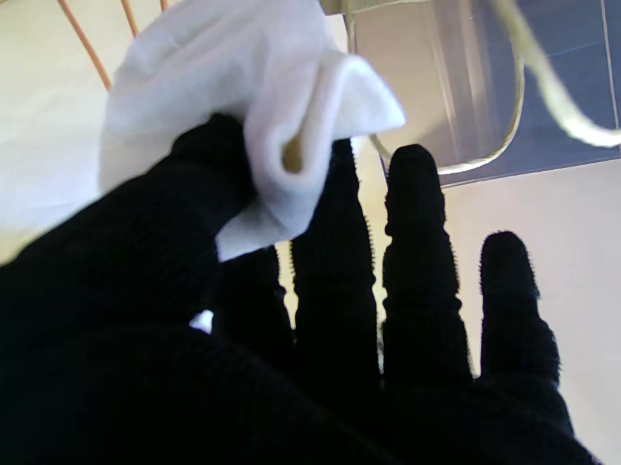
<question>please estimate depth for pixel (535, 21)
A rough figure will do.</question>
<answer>43 cm</answer>
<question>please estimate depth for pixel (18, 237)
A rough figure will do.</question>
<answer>59 cm</answer>
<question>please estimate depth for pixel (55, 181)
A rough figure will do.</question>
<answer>59 cm</answer>
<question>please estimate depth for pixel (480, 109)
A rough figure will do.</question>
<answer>47 cm</answer>
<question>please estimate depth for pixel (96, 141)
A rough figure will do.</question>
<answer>57 cm</answer>
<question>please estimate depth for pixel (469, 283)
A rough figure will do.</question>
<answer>52 cm</answer>
